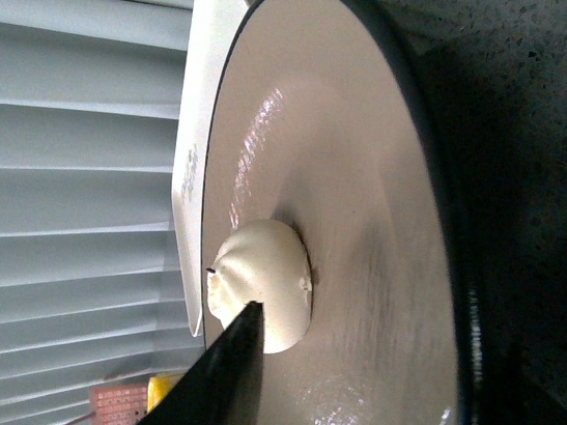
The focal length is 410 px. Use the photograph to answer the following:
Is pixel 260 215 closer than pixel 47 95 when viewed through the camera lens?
Yes

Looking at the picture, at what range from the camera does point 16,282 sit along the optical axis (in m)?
0.808

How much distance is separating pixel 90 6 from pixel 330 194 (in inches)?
19.13

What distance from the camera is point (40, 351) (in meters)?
1.048

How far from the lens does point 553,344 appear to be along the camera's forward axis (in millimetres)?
102

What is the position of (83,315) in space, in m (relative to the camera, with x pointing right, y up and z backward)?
(-0.473, -0.245, -0.988)

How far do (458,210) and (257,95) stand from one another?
5.60 inches

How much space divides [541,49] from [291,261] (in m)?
0.106

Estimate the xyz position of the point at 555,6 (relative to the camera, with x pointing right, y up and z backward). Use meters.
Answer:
(0.066, 0.050, -0.098)

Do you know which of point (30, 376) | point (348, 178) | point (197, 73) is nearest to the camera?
point (348, 178)

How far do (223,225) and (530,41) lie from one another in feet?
0.617

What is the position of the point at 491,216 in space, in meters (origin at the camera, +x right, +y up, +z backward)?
(0.061, -0.001, -0.118)

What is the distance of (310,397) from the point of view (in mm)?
174

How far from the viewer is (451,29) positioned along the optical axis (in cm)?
13.2

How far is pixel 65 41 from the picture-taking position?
1.820 ft

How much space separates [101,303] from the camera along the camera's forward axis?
961 millimetres

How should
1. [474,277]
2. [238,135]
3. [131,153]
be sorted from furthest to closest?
1. [131,153]
2. [238,135]
3. [474,277]

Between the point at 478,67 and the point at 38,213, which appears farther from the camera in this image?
the point at 38,213

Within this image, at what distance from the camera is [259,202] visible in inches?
8.81

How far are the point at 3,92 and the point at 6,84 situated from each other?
0.011 meters

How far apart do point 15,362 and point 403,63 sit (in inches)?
49.53

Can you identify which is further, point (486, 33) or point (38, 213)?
point (38, 213)

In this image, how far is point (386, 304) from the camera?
4.65 inches
